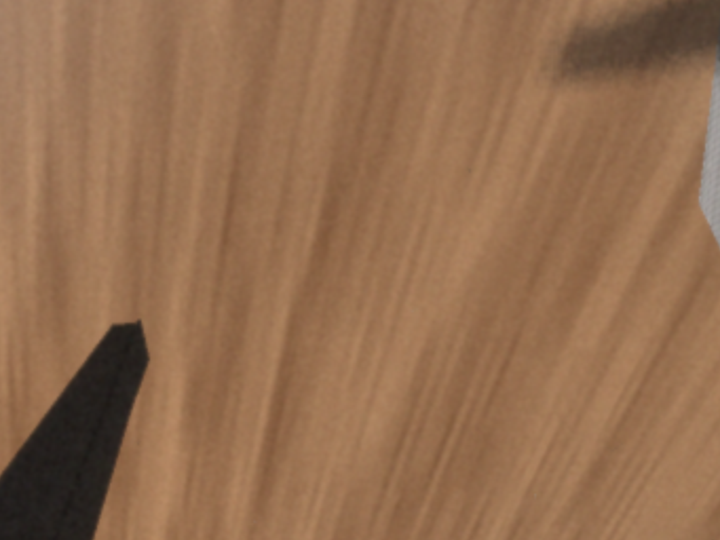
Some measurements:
Camera-to-spot at pixel (x=543, y=249) range in meters?
Answer: 0.181 meters
How much farther from the camera is the spot at pixel (x=305, y=372) than the spot at pixel (x=220, y=193) in meters?
Answer: 0.029 meters
how much further back is the spot at pixel (x=520, y=490) compared to the spot at pixel (x=146, y=167)
(Unit: meters)
Answer: 0.053 meters
